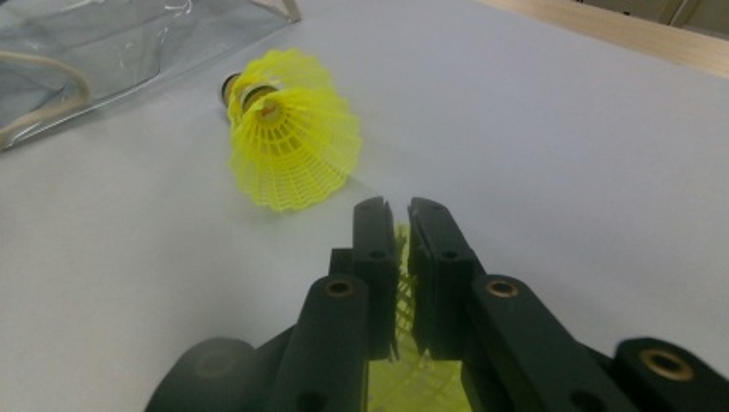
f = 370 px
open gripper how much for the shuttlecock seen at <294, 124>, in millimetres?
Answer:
66 mm
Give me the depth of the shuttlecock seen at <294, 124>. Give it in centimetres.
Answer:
21.5 cm
